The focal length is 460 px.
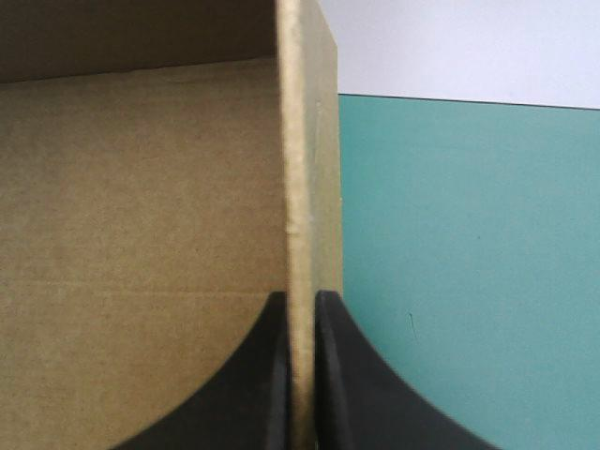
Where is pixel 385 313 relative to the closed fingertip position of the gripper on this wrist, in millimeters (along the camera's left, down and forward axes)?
(-70, 59, 259)

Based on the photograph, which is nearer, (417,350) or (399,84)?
(417,350)

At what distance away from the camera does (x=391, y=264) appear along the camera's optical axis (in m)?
0.397

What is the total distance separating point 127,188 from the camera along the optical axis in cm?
19.8

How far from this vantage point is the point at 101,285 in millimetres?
200

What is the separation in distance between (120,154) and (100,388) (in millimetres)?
101

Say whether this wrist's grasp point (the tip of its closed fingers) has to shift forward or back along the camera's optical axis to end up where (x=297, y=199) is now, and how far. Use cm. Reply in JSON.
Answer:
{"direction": "back", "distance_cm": 3.2}

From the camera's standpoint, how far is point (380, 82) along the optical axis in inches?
18.74

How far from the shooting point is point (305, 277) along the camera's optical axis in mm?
91

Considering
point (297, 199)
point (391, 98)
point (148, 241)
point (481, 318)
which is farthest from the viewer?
point (391, 98)

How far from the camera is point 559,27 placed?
0.456m

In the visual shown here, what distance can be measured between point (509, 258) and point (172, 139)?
0.298 meters

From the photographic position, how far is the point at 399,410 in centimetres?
7.0

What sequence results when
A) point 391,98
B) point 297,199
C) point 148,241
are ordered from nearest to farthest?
point 297,199, point 148,241, point 391,98

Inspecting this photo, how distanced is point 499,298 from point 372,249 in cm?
10.6

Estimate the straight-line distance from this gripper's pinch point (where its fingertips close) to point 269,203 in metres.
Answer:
0.078

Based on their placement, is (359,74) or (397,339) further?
(359,74)

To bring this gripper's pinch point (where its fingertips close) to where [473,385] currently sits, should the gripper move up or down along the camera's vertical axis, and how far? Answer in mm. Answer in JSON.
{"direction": "down", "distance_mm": 103}

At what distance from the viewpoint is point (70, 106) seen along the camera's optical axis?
0.202 meters

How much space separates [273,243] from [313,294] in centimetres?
9.8

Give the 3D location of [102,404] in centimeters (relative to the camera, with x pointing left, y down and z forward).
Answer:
(8.4, 8.6, 20.1)

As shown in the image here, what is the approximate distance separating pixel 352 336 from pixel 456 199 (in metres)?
0.339

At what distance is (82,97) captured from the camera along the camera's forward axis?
0.200 meters

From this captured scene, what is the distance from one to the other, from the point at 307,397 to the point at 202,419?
3.3 centimetres

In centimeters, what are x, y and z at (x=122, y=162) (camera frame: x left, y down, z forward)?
(7.5, -1.7, 19.8)

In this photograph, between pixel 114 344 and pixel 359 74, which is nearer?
pixel 114 344

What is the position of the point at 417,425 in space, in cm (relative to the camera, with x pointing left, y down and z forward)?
(-1.7, 3.1, 6.5)
